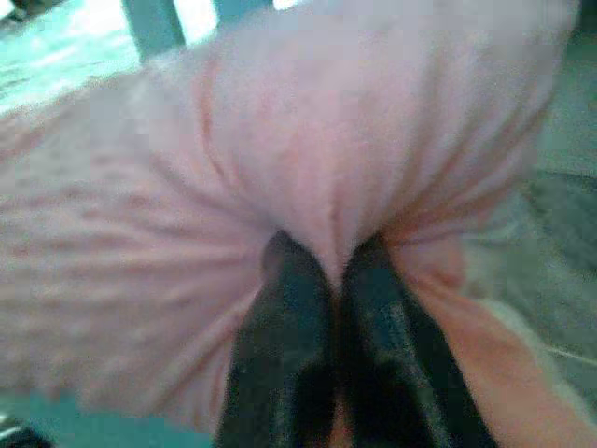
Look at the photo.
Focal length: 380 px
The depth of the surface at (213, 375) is 4.1 inches.
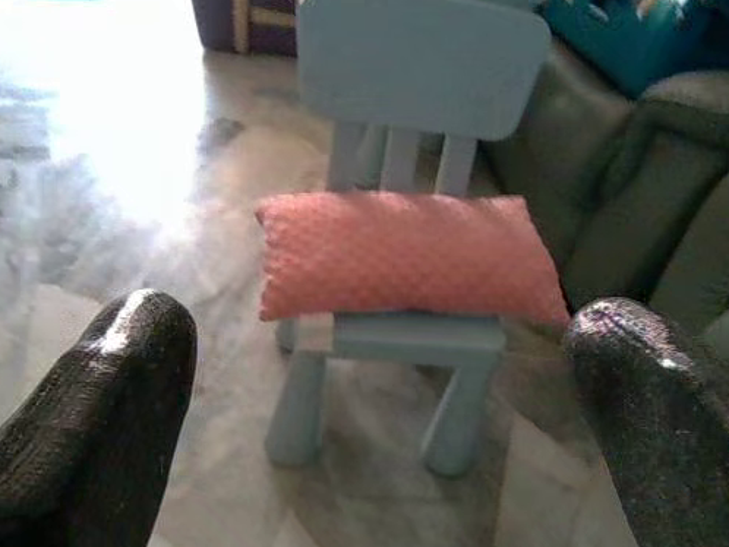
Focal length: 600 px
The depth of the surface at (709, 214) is 36.4 inches.
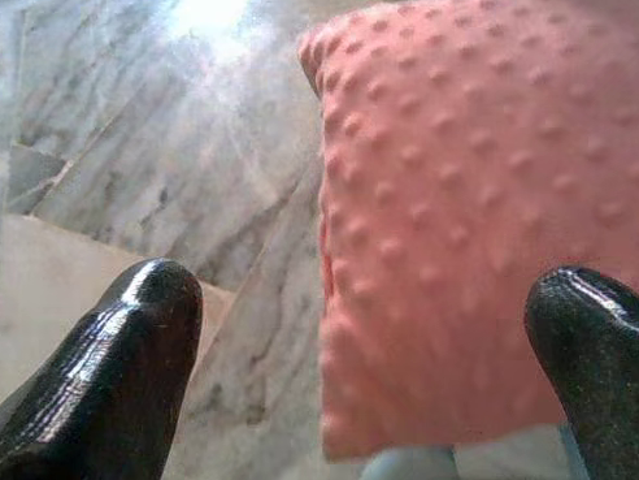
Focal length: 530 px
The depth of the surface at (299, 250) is 24.2 inches.
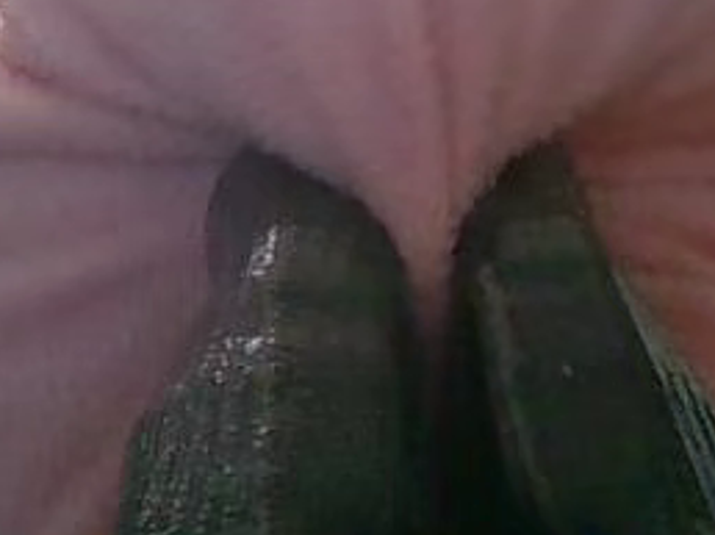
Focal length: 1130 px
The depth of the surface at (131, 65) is 3.8 inches.
